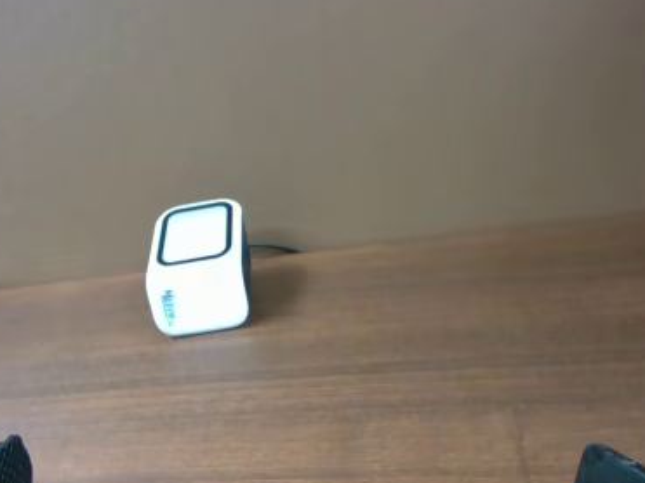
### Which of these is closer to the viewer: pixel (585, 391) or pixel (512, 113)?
Pixel (585, 391)

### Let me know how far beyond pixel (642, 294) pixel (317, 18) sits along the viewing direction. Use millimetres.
Approx. 85mm

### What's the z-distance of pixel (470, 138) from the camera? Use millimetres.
Approx. 583mm

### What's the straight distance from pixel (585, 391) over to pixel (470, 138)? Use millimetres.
Approx. 296mm

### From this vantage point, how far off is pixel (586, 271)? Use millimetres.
Approx. 508mm

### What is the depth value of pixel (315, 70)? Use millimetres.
Approx. 565mm

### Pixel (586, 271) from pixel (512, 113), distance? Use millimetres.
Approx. 172mm

